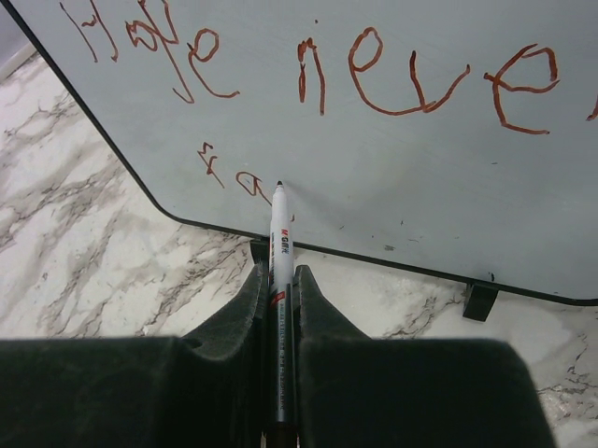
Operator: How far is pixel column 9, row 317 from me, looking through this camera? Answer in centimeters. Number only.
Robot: 34.7
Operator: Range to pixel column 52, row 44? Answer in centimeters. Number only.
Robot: 17.5
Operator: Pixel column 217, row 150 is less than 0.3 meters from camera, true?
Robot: Yes
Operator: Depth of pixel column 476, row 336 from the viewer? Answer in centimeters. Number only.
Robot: 22.4
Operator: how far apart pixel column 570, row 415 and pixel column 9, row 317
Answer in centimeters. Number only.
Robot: 45.4
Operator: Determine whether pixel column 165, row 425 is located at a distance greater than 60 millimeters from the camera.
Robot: No
